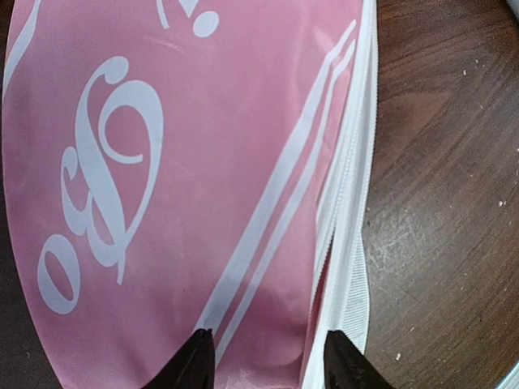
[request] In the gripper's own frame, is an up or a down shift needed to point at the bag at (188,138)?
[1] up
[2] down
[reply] 1
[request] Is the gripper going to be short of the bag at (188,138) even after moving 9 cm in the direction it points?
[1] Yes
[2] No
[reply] 2
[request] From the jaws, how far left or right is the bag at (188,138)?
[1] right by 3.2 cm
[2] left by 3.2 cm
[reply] 2
